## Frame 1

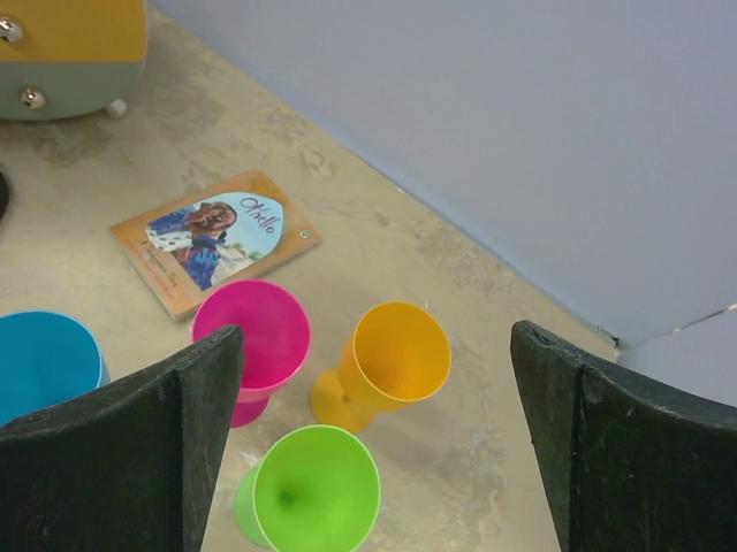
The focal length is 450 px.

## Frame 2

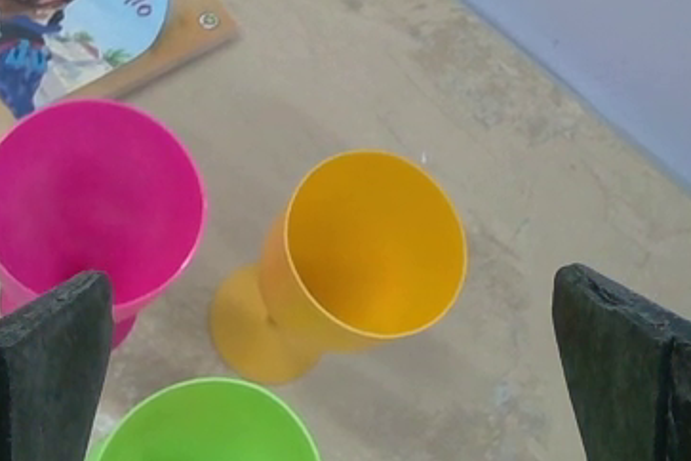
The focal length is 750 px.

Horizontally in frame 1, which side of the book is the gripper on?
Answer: right
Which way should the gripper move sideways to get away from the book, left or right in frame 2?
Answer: right
